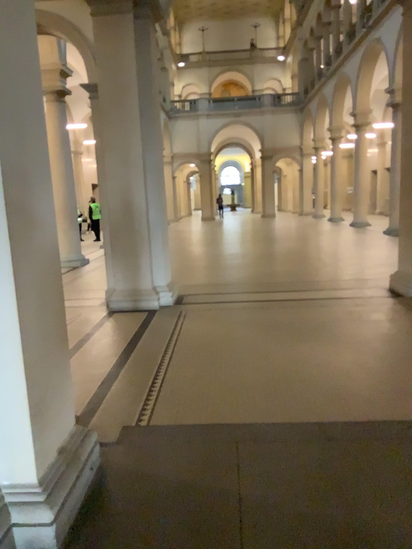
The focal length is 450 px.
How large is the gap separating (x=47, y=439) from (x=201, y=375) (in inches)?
73.0

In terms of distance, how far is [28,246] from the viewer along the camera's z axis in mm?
2025

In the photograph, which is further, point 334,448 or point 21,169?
point 334,448

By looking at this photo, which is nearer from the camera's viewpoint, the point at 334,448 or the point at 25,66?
the point at 25,66

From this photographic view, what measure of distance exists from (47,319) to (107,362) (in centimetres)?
209

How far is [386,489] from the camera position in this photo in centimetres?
231

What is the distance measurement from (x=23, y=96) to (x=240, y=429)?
2314 mm

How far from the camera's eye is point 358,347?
437 cm

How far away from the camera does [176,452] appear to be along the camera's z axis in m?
2.73

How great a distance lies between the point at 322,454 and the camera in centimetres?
264

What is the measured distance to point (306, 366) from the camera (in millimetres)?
3957

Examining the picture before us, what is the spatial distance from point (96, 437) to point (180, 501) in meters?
0.84

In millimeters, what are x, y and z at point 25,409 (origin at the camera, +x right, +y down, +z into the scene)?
(-803, 632, 2008)

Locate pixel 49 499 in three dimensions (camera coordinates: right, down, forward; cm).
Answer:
(-72, 108, 209)

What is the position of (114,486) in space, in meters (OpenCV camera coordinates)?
(-0.50, 1.19, 2.44)

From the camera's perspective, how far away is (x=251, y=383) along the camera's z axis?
365 cm

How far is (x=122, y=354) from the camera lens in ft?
14.6

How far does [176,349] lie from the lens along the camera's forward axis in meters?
4.52

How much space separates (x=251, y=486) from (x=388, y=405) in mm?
1347

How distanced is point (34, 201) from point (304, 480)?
1.99 metres
